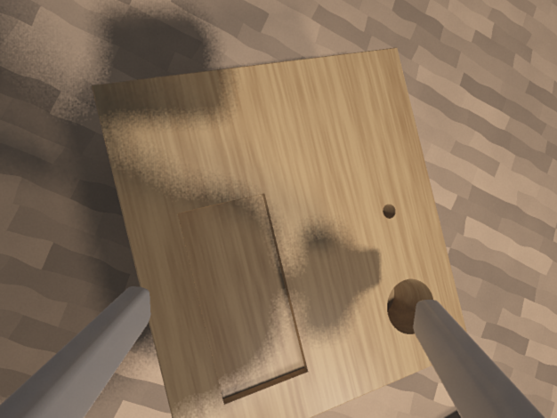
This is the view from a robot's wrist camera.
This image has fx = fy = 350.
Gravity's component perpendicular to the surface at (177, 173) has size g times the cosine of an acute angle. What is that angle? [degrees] 0
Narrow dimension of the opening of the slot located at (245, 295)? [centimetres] 3
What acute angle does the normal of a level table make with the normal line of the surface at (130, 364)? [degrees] 0
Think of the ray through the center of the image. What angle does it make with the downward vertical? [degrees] 15
